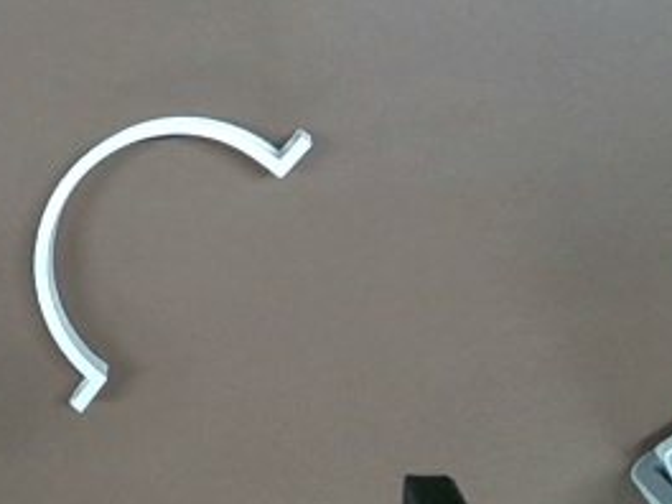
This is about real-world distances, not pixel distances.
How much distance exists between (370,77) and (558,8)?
11.1cm

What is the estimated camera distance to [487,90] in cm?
56.4

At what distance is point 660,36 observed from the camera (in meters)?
0.573

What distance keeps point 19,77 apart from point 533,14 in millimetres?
288

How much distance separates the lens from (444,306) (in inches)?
23.07

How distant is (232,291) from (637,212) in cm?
23.3

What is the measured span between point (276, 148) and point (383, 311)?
4.46 inches

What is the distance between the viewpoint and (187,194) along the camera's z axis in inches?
21.65

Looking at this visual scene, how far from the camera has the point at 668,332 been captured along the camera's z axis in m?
0.609

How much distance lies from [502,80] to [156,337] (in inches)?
9.55

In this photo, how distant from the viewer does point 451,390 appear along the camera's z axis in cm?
59.7

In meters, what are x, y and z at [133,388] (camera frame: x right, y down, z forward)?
(-0.116, 0.078, 0.568)

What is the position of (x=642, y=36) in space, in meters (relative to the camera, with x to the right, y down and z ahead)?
(0.169, -0.121, 0.571)

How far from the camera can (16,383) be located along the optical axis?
55.7 cm

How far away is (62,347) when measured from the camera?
1.760 ft

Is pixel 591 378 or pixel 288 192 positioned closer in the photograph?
pixel 288 192

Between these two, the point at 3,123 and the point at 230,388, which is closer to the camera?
the point at 3,123

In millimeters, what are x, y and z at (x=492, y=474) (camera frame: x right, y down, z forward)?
(87, 127, 611)

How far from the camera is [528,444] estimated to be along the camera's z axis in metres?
0.611

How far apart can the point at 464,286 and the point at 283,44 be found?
0.172m
